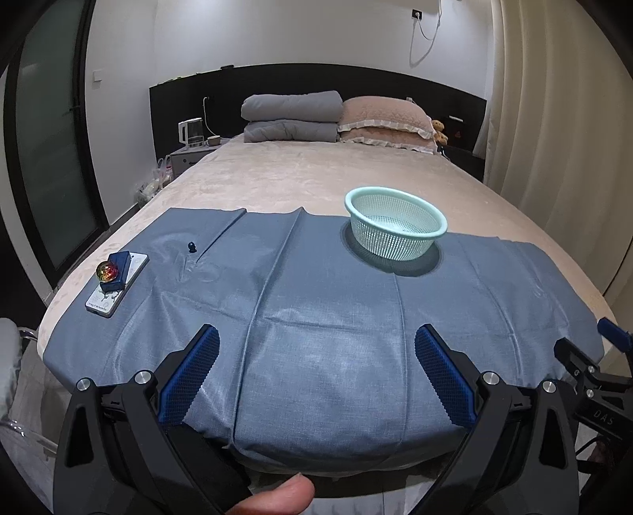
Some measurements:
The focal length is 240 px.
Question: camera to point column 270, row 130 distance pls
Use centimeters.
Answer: That's 135 cm.

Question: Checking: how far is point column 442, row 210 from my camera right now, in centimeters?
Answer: I'd estimate 64 cm.

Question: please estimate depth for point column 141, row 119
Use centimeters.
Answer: Depth: 147 cm.

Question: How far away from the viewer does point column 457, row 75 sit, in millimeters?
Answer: Around 1401 mm.

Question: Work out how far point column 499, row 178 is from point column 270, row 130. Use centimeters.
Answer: Somewhere around 167 cm.

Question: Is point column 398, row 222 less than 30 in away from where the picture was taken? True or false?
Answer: true

